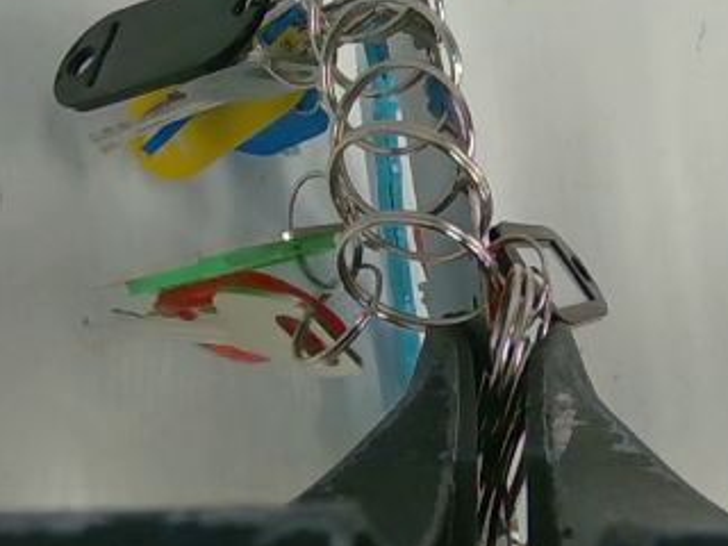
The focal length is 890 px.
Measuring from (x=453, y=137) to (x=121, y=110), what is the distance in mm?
105

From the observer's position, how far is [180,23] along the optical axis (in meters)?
0.18

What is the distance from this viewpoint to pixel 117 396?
0.21m

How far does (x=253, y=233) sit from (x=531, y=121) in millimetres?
116

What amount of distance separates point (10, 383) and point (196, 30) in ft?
0.27

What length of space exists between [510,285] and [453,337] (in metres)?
0.01

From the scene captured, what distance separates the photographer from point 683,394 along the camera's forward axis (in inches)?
13.08

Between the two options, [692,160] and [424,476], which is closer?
[424,476]

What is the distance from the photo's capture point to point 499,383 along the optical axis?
0.421ft

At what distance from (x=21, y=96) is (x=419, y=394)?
0.447ft

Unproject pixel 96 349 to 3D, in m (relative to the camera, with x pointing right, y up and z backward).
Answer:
(-0.058, -0.016, -0.209)

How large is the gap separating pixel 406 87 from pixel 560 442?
0.07 metres

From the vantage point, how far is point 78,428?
20.5 centimetres

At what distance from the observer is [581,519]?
0.07 meters

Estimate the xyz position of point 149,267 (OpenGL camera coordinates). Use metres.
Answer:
(-0.049, 0.002, -0.218)

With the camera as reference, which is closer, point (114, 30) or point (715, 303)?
point (114, 30)

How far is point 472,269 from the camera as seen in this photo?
5.33 inches

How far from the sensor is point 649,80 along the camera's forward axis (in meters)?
0.35

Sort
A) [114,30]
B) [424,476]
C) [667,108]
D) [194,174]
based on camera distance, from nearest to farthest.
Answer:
[424,476] < [114,30] < [194,174] < [667,108]

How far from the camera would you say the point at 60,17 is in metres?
0.21

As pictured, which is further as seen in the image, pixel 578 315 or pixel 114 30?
pixel 114 30

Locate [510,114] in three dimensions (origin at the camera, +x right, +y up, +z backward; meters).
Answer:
(0.050, 0.054, -0.297)

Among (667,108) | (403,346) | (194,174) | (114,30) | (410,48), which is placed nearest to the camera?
(410,48)
